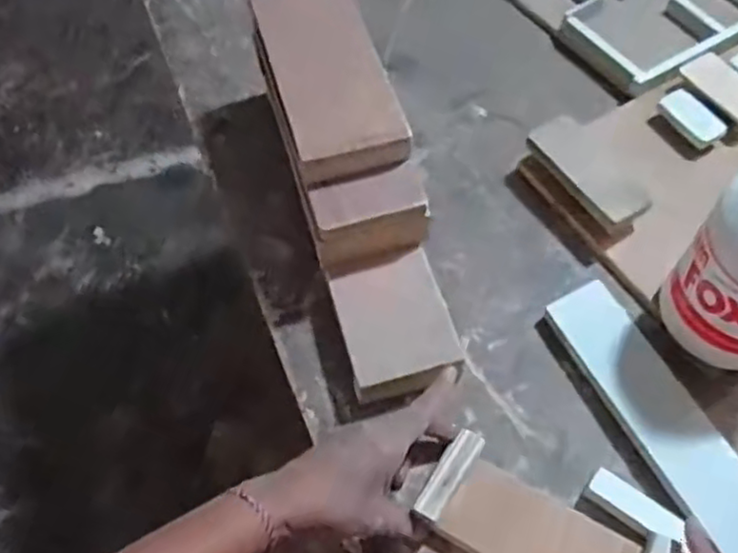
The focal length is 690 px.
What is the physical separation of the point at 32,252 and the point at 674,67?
1.57m

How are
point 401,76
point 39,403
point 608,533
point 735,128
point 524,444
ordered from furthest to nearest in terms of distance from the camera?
point 39,403 > point 401,76 > point 735,128 > point 524,444 > point 608,533

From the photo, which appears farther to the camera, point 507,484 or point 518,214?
point 518,214

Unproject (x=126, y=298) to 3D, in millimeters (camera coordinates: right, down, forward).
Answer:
(-590, 54, 1679)

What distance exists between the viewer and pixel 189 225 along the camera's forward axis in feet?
5.58

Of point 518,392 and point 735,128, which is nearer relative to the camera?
point 518,392

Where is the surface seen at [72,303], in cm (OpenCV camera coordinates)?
(-71.6, 6.6, 167.2)

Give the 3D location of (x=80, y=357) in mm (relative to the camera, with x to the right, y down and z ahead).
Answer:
(-671, 190, 1605)

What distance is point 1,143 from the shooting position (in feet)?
6.40

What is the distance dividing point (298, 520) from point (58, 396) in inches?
53.57

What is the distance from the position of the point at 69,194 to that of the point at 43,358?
432 millimetres

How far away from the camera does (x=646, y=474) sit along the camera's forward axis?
1.555ft

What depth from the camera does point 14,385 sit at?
156.6cm

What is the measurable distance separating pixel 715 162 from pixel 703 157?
0.037 feet

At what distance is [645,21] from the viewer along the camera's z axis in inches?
28.38

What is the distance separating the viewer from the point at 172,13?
773 mm

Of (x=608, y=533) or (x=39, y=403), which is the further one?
(x=39, y=403)

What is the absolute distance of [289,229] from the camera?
2.032 ft

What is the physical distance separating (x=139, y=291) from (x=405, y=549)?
136.0cm

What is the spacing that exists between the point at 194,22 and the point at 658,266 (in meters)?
0.54

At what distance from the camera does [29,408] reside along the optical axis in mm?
1555

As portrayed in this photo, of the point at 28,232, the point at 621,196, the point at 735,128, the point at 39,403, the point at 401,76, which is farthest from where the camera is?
the point at 28,232

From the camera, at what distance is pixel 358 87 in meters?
0.52
